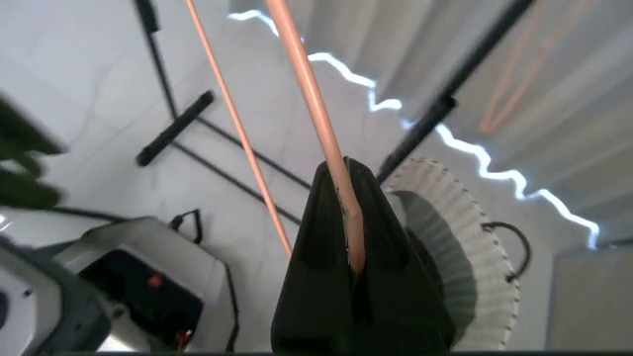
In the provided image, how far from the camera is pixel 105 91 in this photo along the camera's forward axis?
127.2 cm

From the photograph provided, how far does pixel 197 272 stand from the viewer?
2.624 feet

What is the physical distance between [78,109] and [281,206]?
0.860 metres

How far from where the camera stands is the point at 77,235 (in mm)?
1016

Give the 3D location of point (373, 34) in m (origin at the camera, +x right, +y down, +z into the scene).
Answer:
(0.256, -0.604, 1.332)

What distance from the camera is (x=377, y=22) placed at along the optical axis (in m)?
1.279

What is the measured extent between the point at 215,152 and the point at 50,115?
2.011 feet

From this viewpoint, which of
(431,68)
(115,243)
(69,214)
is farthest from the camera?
(431,68)

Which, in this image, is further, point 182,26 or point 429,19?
point 182,26

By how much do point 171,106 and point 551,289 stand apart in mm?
1654

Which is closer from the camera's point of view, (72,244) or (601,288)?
(72,244)

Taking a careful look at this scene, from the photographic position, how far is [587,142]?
46.74 inches

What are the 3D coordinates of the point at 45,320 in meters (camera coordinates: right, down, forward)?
(-0.283, 0.152, 0.337)

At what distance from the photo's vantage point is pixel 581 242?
56.39 inches

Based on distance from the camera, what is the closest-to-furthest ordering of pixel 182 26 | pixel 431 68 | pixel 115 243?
pixel 115 243 < pixel 431 68 < pixel 182 26

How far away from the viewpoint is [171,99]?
43.84 inches

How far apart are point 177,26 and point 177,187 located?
32.61 inches

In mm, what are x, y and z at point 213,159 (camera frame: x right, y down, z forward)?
(-383, -73, 1240)

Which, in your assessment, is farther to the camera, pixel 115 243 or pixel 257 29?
pixel 257 29

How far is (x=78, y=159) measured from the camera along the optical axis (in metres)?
1.127

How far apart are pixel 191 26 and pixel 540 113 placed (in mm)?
1521

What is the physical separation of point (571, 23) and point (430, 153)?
672 millimetres

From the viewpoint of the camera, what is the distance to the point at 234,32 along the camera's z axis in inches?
60.71
